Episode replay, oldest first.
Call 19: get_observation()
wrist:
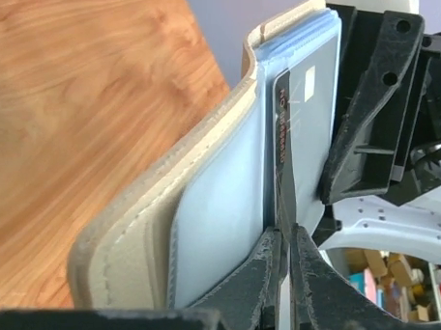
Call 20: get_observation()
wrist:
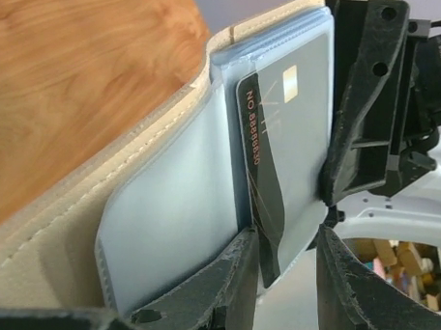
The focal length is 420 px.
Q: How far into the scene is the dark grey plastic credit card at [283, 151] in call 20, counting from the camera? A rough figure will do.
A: 147 millimeters
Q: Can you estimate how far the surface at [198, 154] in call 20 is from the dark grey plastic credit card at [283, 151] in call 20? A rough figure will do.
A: 42 millimeters
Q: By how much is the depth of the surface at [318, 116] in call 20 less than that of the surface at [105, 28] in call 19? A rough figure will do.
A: 304 millimeters
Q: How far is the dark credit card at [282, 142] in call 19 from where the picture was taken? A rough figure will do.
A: 128 millimeters
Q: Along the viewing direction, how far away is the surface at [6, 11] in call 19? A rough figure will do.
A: 361 millimeters
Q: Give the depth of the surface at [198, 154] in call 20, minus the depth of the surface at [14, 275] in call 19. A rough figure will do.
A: -182 millimeters
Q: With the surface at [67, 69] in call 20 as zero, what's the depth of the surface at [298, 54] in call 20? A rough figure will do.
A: -259 millimeters
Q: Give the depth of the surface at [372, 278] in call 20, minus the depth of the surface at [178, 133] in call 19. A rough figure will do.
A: -436 millimeters
